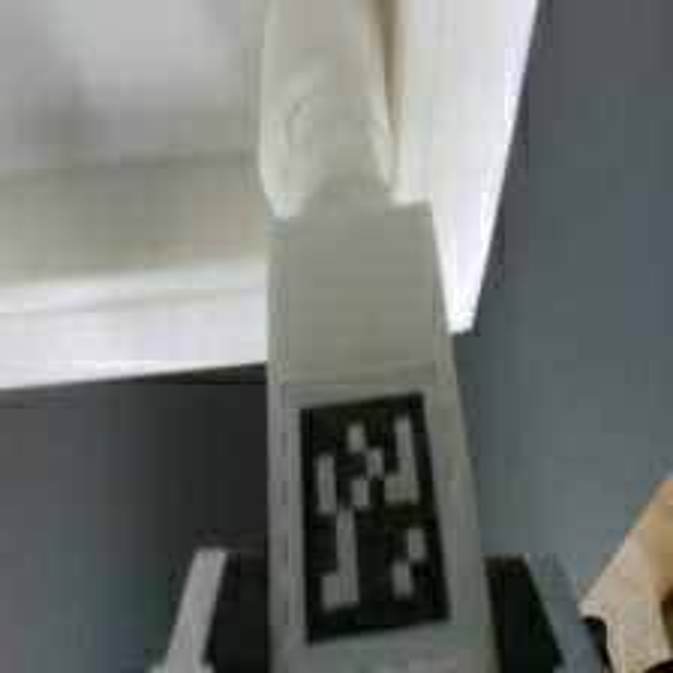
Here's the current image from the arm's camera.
Compare the depth of the point at (485, 118) and the point at (238, 307); which is closer to the camera?
Answer:
the point at (485, 118)
From this vantage point, how far off is the point at (175, 145) in m?
Answer:
0.150 m
Camera distance of the point at (443, 247) in m?
Answer:
0.138 m
In terms of distance from the camera, does the point at (632, 572) exceed the point at (485, 127)? Reply YES or NO.
Answer:
YES
